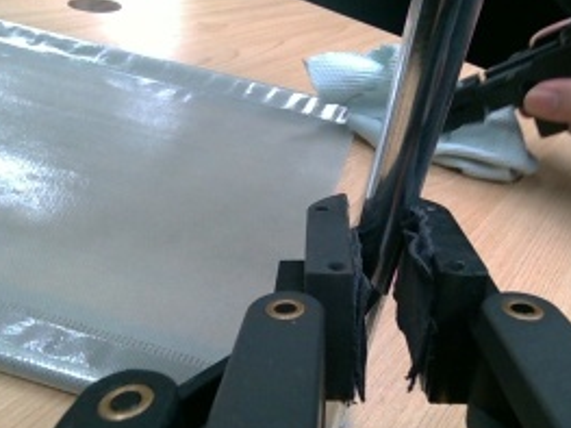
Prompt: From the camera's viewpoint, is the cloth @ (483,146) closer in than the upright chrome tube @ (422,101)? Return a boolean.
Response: False

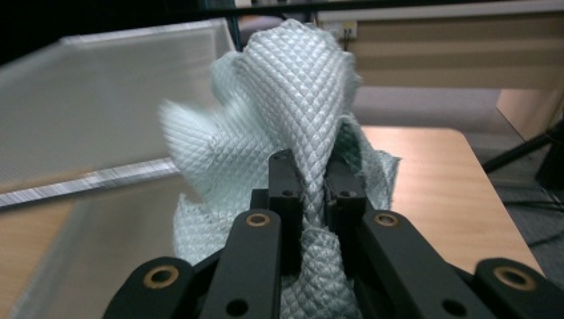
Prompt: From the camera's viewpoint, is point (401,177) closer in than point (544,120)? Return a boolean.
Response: True

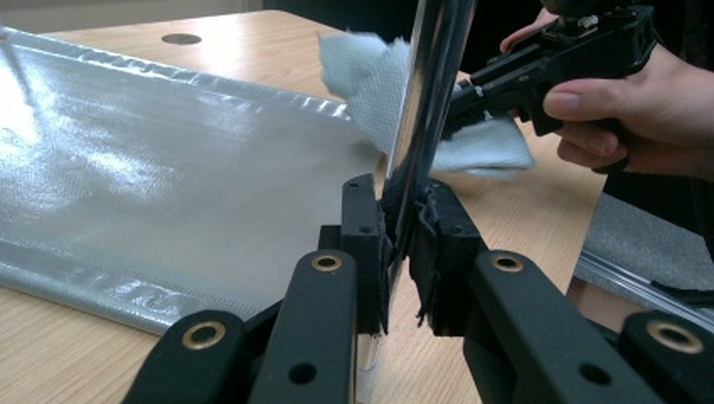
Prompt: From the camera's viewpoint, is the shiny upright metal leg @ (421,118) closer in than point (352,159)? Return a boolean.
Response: True

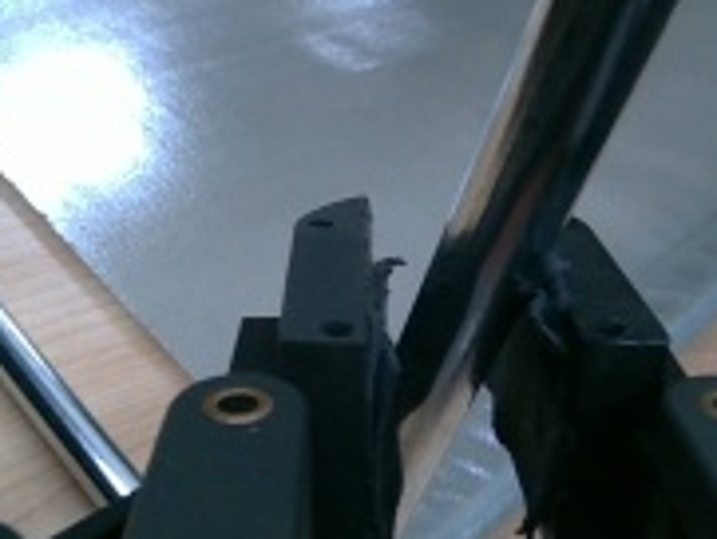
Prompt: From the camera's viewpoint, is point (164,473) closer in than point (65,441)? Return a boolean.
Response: True

